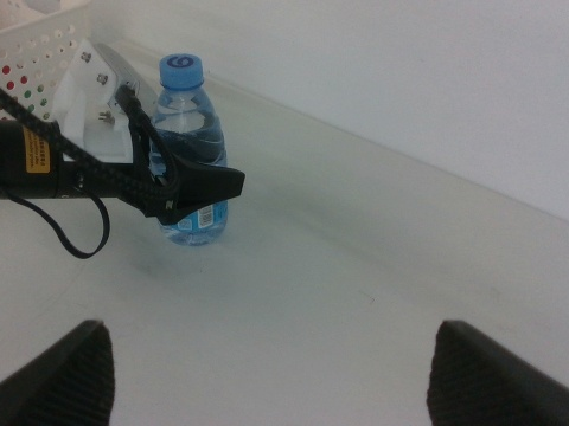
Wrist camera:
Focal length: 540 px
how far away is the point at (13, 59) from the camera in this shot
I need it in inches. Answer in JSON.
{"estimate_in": 19.3}
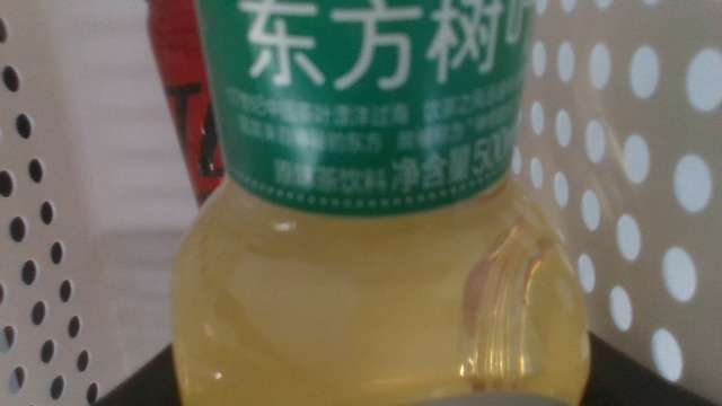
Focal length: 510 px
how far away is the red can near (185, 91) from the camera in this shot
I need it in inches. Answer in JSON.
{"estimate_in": 7.5}
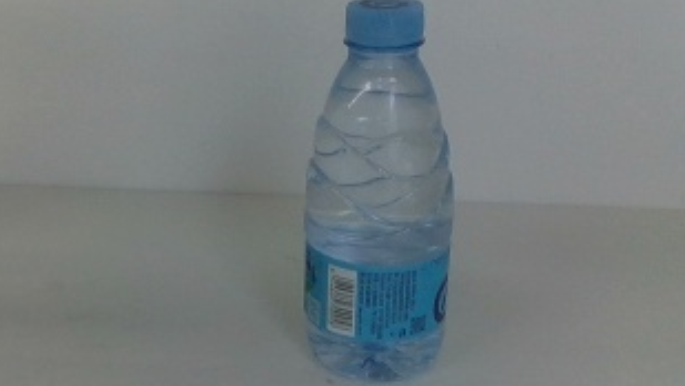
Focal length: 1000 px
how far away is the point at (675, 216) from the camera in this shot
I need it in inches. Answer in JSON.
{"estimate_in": 25.1}
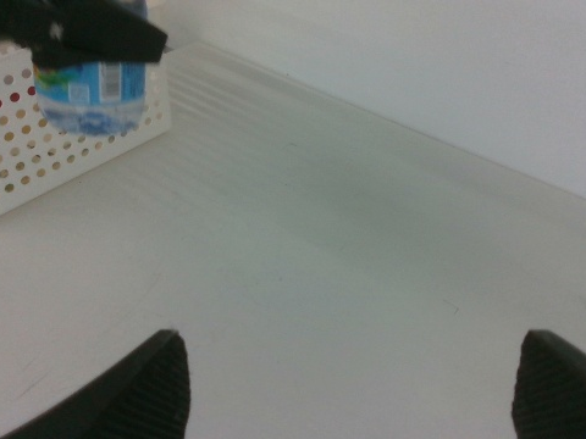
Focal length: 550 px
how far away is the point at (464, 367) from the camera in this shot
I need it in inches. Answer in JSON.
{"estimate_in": 15.7}
